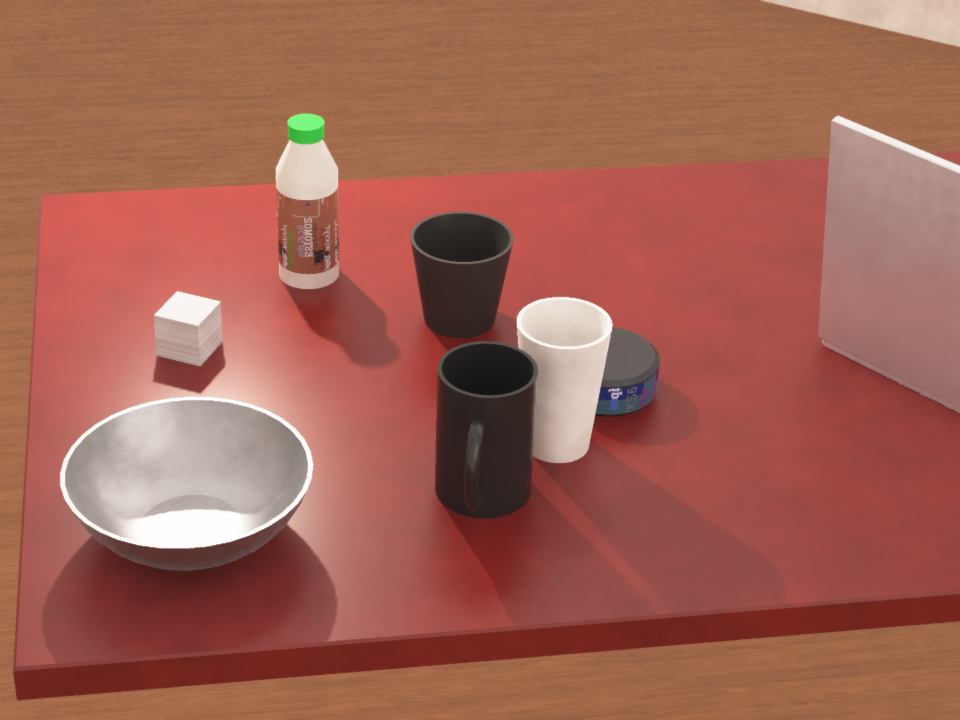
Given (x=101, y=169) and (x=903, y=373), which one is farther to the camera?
(x=101, y=169)

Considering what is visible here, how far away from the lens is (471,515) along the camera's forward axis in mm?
1446

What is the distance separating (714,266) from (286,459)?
49.6 centimetres

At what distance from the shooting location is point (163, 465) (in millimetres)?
1461

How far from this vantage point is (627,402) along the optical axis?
1549 mm

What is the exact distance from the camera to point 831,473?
4.937ft

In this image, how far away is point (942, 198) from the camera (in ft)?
4.836

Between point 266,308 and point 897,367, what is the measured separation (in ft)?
1.730

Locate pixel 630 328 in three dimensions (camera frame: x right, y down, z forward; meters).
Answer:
(0.127, -0.027, 1.666)

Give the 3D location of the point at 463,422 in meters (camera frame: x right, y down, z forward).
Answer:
(-0.012, 0.044, 1.403)

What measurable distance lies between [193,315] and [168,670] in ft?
1.191

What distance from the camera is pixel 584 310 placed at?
1.490m

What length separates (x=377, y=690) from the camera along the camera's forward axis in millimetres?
2412

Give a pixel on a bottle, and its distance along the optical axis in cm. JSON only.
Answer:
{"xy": [307, 207], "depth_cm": 165.7}

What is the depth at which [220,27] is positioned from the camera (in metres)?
3.996

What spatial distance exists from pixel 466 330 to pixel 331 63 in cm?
231.8

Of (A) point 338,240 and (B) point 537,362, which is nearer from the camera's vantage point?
(B) point 537,362

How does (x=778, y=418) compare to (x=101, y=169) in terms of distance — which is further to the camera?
(x=101, y=169)
